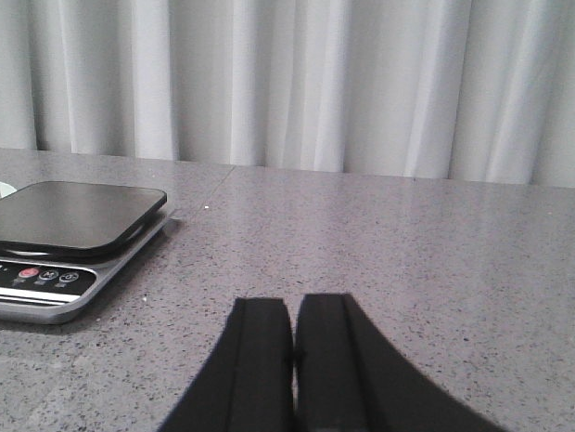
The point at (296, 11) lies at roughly 26.3 inches from the camera.
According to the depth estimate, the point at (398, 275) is 15.4 inches from the camera.
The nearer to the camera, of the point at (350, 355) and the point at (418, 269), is the point at (350, 355).
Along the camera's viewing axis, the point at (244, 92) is 27.5 inches out.
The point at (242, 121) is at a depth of 28.2 inches.
